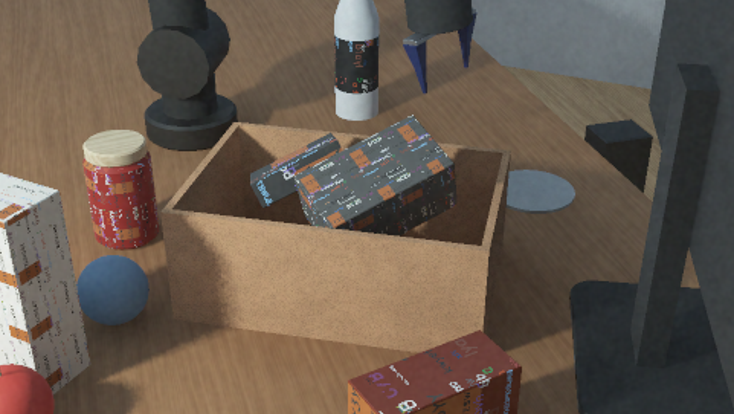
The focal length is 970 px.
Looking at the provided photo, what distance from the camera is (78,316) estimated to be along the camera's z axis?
2.828 ft

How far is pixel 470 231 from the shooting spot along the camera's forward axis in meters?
1.05

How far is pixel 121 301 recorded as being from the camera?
90.9 centimetres

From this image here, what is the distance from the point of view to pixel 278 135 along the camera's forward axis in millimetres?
1050

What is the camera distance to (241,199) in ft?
3.59

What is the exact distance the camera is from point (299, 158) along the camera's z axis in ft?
3.08

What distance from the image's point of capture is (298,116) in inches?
53.63

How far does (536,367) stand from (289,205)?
349 mm

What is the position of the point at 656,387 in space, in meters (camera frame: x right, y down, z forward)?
(0.256, 0.159, 0.849)

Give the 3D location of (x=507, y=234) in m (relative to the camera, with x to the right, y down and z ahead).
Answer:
(0.158, 0.031, 1.091)

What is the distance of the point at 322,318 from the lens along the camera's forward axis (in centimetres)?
91.2

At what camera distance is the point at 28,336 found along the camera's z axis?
812 millimetres

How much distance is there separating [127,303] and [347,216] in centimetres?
22.3

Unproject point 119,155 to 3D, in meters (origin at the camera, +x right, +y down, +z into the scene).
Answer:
(-0.252, -0.053, 1.005)
